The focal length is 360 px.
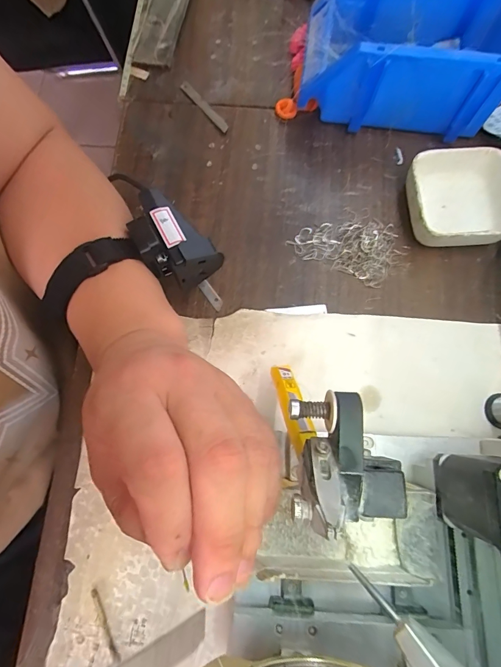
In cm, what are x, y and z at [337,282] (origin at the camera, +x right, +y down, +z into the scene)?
(7.7, -4.5, 32.6)

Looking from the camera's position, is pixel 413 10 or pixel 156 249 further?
pixel 413 10

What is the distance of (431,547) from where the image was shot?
0.23 metres

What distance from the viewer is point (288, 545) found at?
0.820 feet

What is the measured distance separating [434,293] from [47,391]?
34.3 cm

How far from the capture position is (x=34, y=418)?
0.30m

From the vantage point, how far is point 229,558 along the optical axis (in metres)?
0.12

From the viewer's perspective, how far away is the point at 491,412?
295mm

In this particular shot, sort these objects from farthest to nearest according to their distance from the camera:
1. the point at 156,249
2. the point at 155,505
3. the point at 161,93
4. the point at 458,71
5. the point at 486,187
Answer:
1. the point at 161,93
2. the point at 486,187
3. the point at 458,71
4. the point at 156,249
5. the point at 155,505

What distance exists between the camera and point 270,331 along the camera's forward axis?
30.2 centimetres

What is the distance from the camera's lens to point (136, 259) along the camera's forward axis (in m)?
0.25

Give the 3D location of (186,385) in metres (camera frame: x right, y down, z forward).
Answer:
(-0.026, 0.021, 0.147)

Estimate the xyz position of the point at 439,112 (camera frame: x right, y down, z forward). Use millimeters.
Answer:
(169, -199, 338)

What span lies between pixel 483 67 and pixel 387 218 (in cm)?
12.5

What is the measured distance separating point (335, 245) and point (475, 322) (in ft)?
0.44

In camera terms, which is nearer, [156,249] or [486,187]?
[156,249]

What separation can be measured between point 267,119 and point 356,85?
3.41 inches

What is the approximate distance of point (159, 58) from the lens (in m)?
0.38

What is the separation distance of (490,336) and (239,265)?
219 mm

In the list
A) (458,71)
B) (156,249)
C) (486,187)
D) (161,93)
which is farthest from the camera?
(161,93)

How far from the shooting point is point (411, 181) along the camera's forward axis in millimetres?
324

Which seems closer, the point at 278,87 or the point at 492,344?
the point at 492,344

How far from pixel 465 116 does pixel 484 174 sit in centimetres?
5.4
